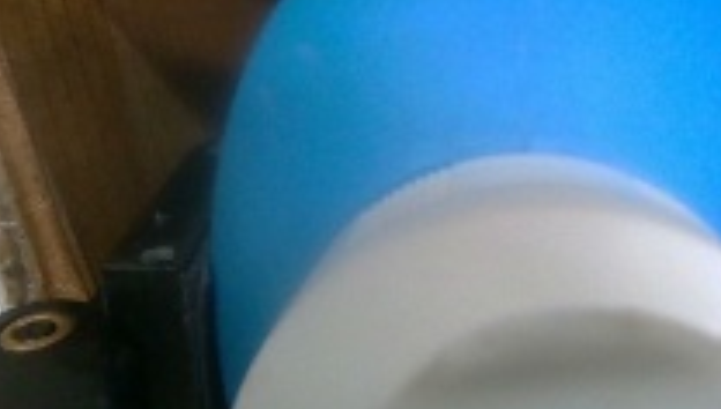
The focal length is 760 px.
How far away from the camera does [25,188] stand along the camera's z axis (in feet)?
0.240

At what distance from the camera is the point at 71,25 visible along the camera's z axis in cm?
8.6

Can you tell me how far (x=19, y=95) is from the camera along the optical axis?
0.245 ft

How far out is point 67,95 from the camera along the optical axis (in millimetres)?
84

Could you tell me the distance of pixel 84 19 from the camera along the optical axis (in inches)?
3.50

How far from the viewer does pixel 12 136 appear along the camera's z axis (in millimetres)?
74

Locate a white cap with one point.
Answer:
(552, 282)

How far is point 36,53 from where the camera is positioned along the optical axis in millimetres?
79

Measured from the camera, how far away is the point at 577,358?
4.9 cm
